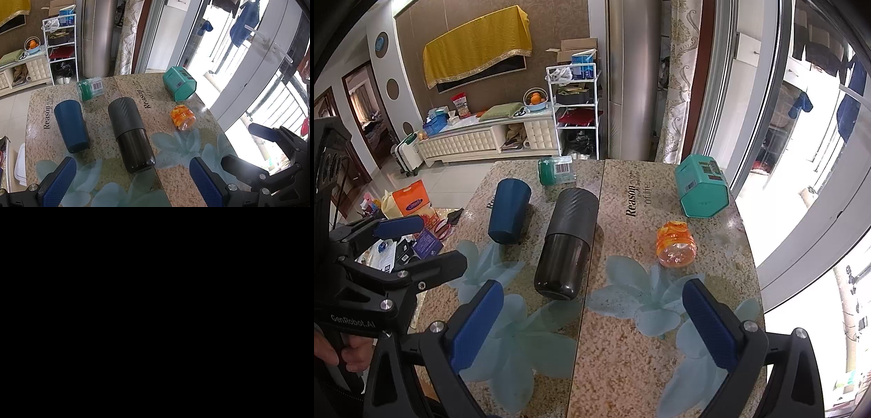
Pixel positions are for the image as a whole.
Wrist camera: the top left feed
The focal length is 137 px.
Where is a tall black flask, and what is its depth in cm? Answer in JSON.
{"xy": [130, 135], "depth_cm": 29.1}
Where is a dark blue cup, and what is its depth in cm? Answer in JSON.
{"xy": [71, 124], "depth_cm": 28.7}
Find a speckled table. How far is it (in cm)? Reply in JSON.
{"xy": [183, 194], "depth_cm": 29.3}
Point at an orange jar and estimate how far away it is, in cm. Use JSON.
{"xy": [183, 118], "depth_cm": 37.1}
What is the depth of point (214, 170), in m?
0.345
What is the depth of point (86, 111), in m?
0.392
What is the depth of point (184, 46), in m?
0.858
